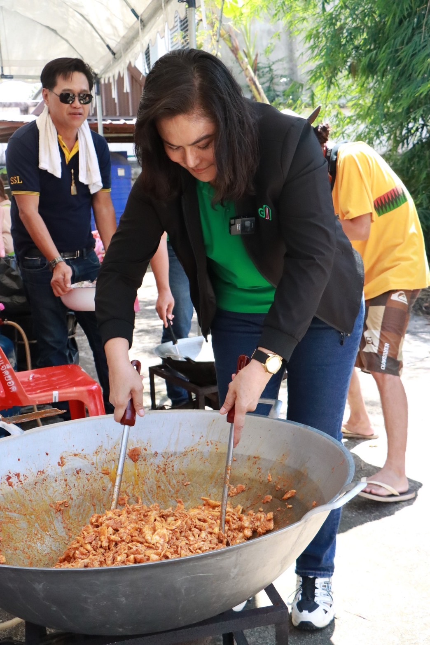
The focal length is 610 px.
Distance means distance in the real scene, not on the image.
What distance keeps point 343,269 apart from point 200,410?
1.76 feet

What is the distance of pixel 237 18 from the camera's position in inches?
398

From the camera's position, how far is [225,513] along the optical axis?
4.53 ft

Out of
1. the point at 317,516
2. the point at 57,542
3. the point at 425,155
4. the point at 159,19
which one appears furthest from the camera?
the point at 425,155

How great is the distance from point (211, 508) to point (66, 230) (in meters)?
2.18

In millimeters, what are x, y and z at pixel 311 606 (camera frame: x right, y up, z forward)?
(297, -876, 1894)

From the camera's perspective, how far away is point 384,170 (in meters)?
2.63

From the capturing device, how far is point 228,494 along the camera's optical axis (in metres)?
1.52

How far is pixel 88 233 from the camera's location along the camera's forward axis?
11.2 feet

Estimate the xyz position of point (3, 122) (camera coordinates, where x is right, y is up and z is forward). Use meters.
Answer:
(-2.38, 2.24, 6.91)

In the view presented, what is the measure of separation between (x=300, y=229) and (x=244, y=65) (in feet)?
24.9

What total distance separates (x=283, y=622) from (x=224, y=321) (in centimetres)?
80

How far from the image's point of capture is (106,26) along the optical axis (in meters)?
4.65

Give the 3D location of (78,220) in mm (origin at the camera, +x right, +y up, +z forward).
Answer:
(-739, 552, 3330)

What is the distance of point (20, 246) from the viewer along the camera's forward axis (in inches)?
130

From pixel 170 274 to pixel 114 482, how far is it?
2.38 metres

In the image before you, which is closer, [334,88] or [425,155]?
[425,155]

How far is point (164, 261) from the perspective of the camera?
11.0ft

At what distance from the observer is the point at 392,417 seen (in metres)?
2.76

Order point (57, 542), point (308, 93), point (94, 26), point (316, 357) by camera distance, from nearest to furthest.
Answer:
1. point (57, 542)
2. point (316, 357)
3. point (94, 26)
4. point (308, 93)

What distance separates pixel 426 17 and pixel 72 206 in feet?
16.0

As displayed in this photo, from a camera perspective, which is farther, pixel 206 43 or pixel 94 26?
pixel 206 43

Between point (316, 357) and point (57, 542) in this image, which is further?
point (316, 357)
